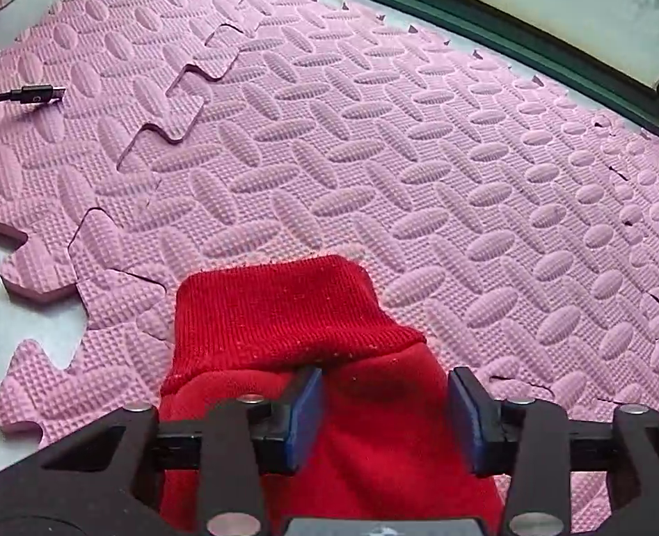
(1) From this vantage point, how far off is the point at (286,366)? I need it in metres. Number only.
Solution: 0.159
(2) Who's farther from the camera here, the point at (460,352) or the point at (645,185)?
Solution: point at (645,185)
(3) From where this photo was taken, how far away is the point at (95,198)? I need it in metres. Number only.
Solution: 0.207
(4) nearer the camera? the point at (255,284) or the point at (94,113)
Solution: point at (255,284)
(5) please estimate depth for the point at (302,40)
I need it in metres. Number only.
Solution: 0.313
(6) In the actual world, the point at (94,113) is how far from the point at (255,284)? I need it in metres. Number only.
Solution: 0.138
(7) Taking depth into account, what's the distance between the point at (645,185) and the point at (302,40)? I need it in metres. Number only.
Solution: 0.275
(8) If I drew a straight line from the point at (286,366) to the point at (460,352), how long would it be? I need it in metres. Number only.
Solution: 0.085
